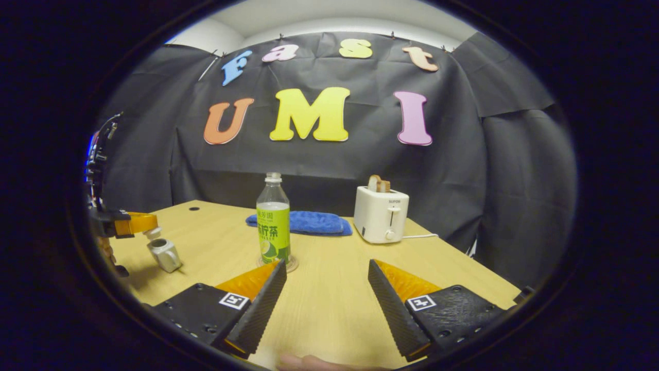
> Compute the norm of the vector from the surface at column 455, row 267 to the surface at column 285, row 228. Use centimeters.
39.5
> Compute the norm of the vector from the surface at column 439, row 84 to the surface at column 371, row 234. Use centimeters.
89.6
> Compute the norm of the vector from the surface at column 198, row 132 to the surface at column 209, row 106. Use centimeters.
21.9
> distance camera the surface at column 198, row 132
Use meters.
0.731
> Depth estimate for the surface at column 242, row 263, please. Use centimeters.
28.2
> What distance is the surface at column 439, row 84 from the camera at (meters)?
0.546
